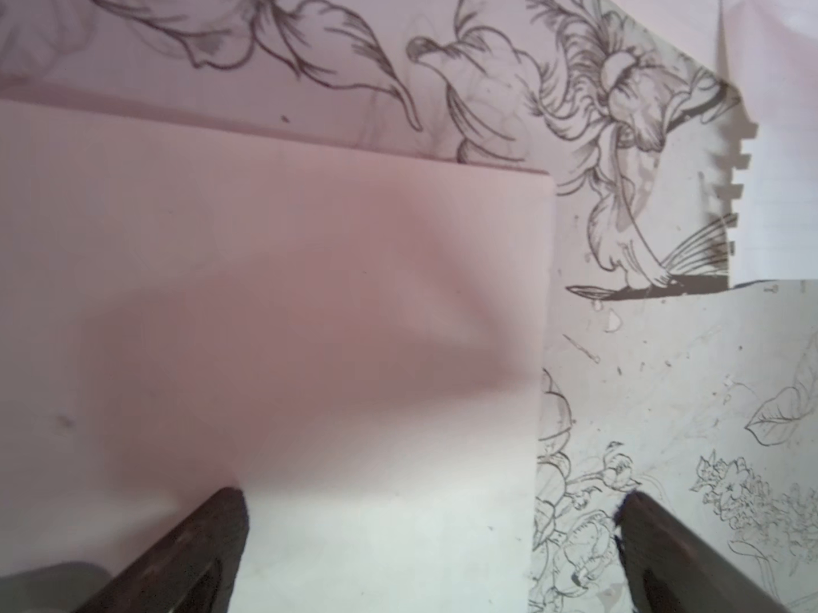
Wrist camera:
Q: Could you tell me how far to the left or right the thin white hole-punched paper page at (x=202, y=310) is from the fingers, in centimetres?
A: Approximately 5.3 cm to the left.
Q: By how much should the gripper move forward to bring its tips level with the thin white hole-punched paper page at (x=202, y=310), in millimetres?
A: 15 mm or so.
